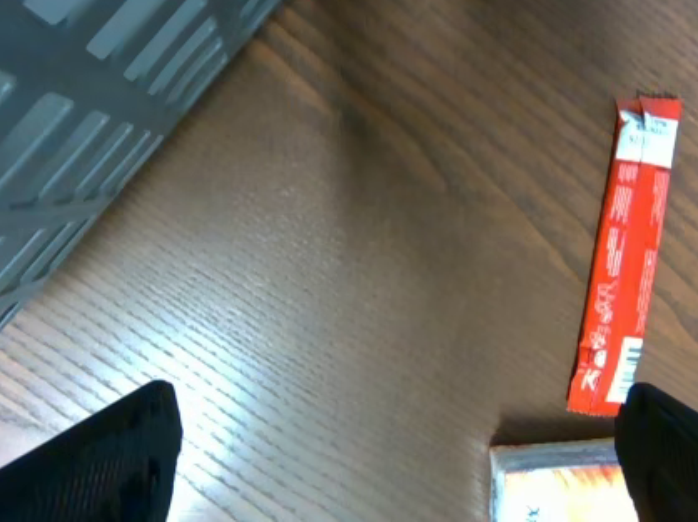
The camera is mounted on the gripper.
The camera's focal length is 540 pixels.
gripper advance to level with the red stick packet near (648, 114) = 19 centimetres
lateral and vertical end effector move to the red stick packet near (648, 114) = right: 12 centimetres, then up: 0 centimetres
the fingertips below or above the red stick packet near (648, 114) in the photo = below
